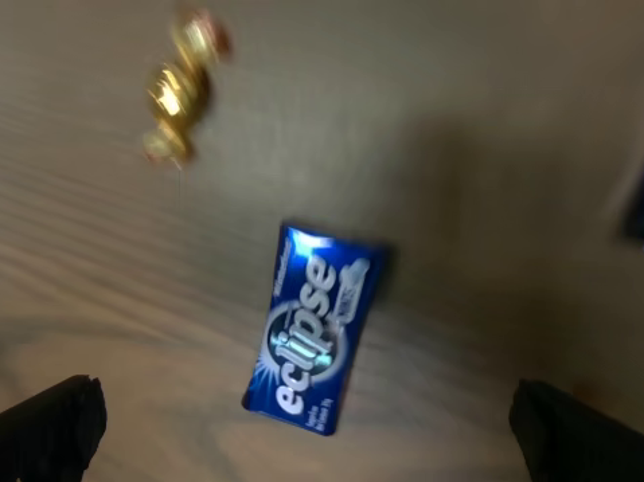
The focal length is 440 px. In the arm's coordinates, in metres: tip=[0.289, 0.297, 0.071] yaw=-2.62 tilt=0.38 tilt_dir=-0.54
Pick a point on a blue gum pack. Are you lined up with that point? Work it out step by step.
Blue gum pack: at (315, 329)
Going straight down, the gripper lands at: (347, 305)
Offset right in the picture ~ -0.012 m
Offset up in the picture ~ -0.011 m
Picture right, in the arm's axes = (cos(yaw), sin(yaw)) = (cos(-2.62), sin(-2.62)) = (-0.867, -0.498)
Picture up, in the arm's axes = (-sin(yaw), cos(yaw)) = (0.498, -0.867)
Move = offset right * picture right + offset up * picture up = -0.012 * (-0.867, -0.498) + (-0.011) * (0.498, -0.867) = (0.005, 0.016) m
Target = tip + move = (0.289, 0.297) + (0.005, 0.016) = (0.294, 0.313) m
Distance to move = sqrt(0.005**2 + 0.016**2) = 0.017 m
Lined up (within 0.02 m)? 0.017 < 0.02, so yes
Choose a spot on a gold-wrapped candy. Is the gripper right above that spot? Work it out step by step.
Gold-wrapped candy: at (182, 87)
Going straight down, the gripper lands at: (347, 305)
Offset right in the picture ~ -0.070 m
Offset up in the picture ~ 0.078 m
Picture right, in the arm's axes = (cos(yaw), sin(yaw)) = (cos(-2.62), sin(-2.62)) = (-0.867, -0.498)
Picture up, in the arm's axes = (-sin(yaw), cos(yaw)) = (0.498, -0.867)
Move = offset right * picture right + offset up * picture up = -0.070 * (-0.867, -0.498) + 0.078 * (0.498, -0.867) = (0.100, -0.033) m
Target = tip + move = (0.289, 0.297) + (0.100, -0.033) = (0.389, 0.264) m
Distance to move = sqrt(0.100**2 + (-0.033)**2) = 0.105 m
Lined up (within 0.02 m)? 0.105 >= 0.02, so no
